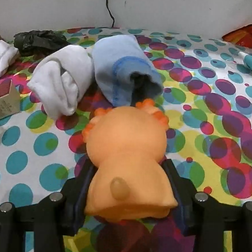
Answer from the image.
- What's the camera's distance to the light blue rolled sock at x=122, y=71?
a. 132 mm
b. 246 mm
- a
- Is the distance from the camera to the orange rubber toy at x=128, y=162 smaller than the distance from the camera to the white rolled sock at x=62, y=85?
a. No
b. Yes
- b
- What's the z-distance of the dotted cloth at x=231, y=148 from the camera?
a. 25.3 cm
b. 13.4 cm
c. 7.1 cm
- b
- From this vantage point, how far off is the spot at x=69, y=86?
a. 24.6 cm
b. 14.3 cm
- b
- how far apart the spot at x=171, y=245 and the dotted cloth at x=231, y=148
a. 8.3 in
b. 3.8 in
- b
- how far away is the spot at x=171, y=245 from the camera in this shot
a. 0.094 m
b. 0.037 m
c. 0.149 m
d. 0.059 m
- a
